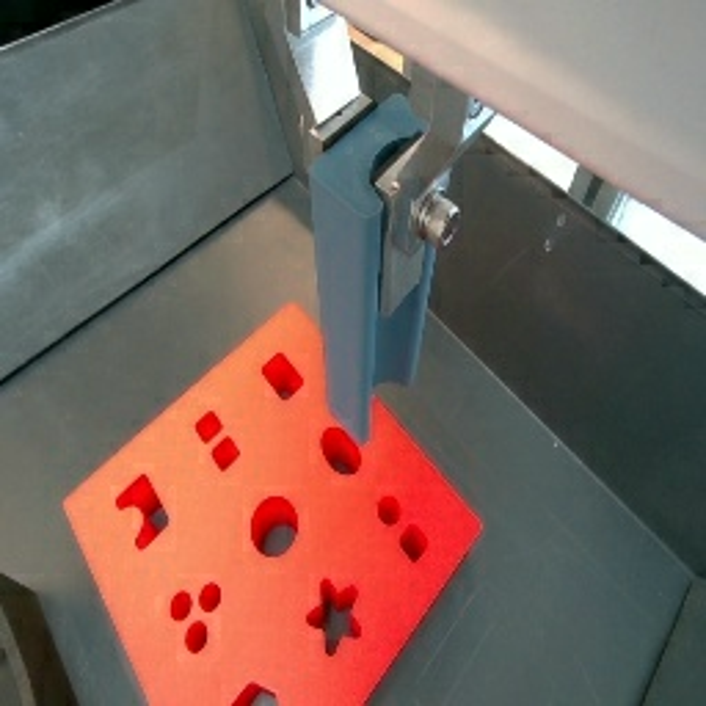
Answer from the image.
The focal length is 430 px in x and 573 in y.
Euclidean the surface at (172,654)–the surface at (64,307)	0.306 m
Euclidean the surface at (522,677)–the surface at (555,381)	0.186 m
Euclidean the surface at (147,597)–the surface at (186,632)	0.035 m
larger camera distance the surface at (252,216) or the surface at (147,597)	the surface at (252,216)
